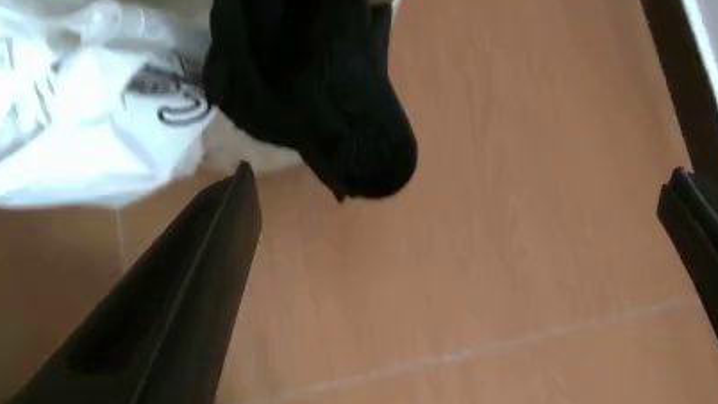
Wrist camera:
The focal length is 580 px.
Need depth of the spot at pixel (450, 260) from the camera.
79.4 cm.
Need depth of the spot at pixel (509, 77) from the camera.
87.6 cm.
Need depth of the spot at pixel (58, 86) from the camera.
45.8 cm.
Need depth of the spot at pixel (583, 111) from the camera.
86.5 cm.
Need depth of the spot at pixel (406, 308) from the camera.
77.4 cm.
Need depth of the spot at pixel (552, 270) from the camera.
79.4 cm.
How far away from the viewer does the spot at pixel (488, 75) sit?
87.5 cm.
